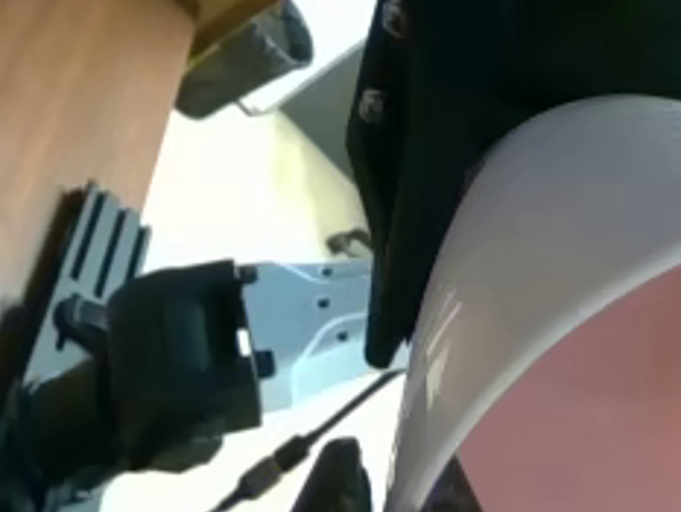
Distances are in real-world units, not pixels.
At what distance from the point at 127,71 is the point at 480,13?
0.67 metres

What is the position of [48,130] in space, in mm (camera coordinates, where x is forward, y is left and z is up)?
(673, 204, 89)

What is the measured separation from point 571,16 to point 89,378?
1.266 feet

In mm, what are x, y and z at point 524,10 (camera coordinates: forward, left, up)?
(155, -31, 41)

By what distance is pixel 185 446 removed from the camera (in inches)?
18.01

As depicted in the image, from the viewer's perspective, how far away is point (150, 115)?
78.9cm

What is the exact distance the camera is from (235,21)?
92.5cm

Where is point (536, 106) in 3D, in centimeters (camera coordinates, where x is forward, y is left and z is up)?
(15.6, -3.3, 2.5)

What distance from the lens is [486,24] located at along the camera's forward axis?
156 millimetres

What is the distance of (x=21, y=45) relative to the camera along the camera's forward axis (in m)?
0.69

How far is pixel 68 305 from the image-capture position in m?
0.57

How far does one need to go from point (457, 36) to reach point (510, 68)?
0.41 inches

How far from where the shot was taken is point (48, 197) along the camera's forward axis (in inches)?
25.42

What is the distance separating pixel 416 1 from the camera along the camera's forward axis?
15.8 cm

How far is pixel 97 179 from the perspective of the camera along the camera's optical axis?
696 millimetres
